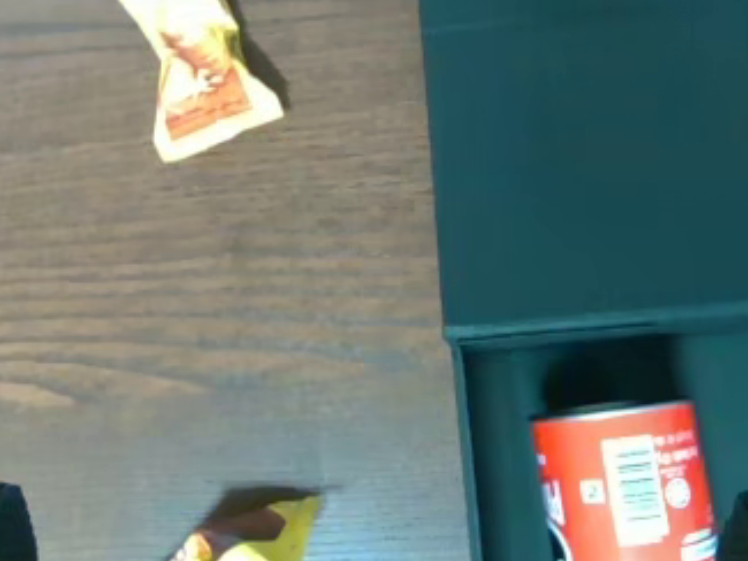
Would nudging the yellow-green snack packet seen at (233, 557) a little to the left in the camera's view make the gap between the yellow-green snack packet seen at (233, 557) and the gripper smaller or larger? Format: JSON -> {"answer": "larger"}
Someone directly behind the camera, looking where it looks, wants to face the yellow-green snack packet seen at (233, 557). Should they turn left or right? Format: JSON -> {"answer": "left"}
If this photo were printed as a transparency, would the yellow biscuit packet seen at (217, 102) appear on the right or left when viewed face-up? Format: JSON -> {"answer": "left"}
